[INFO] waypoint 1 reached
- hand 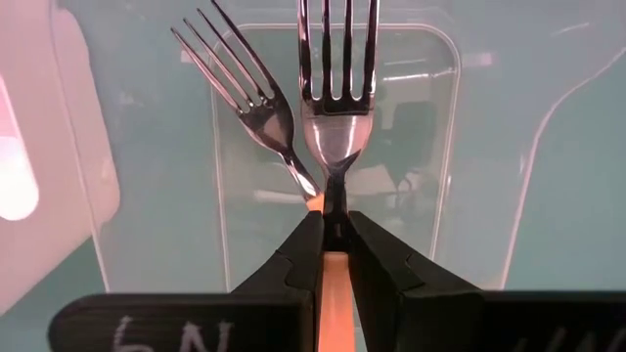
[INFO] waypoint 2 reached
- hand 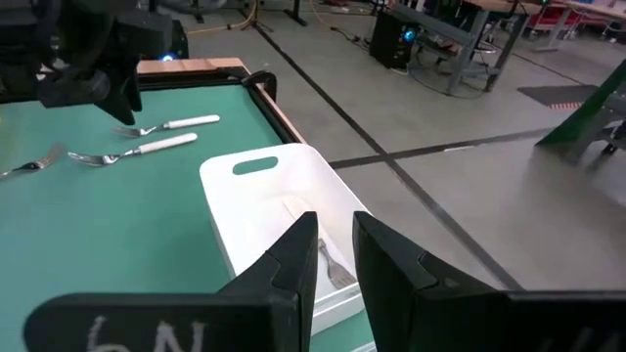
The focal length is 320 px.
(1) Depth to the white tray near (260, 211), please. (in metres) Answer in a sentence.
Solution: The white tray near (260, 211) sits 0.403 m from the camera.
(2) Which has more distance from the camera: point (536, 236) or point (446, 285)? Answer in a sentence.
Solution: For point (446, 285) versus point (536, 236), the deeper object is point (536, 236).
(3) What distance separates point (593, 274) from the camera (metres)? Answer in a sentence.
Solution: From the lens, point (593, 274) is about 1.494 m away.
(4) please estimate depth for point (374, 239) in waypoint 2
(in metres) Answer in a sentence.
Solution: The estimated depth of point (374, 239) in waypoint 2 from the camera is 0.083 m.
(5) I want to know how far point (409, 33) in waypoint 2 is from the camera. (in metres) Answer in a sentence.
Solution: Looking through the camera, point (409, 33) in waypoint 2 is about 3.202 m away.
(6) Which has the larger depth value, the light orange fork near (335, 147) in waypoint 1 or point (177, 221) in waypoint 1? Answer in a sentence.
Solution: Comparing point (177, 221) in waypoint 1 and the light orange fork near (335, 147) in waypoint 1, the more distant object is point (177, 221) in waypoint 1.
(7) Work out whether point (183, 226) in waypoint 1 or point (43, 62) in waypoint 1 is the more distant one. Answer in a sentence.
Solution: For point (183, 226) in waypoint 1 versus point (43, 62) in waypoint 1, the deeper object is point (183, 226) in waypoint 1.
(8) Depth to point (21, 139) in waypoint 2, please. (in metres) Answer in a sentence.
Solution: In camera coordinates, point (21, 139) in waypoint 2 has a depth of 0.444 m.
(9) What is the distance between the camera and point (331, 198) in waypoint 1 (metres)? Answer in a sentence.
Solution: Point (331, 198) in waypoint 1 sits 0.103 m from the camera.
